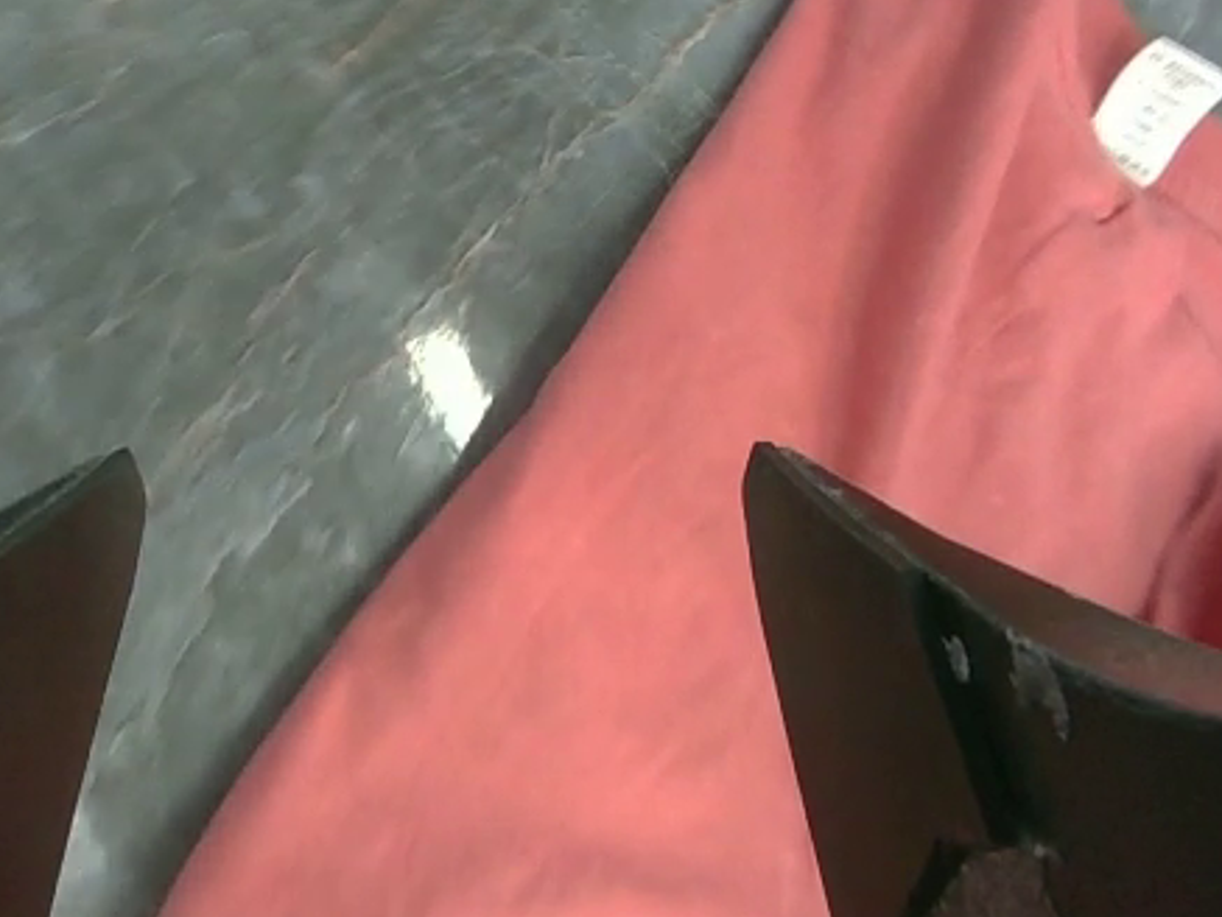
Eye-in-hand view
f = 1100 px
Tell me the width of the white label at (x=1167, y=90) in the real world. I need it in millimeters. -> 30 millimeters
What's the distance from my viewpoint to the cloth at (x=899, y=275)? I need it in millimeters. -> 258 millimeters
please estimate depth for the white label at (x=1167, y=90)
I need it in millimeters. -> 276 millimeters
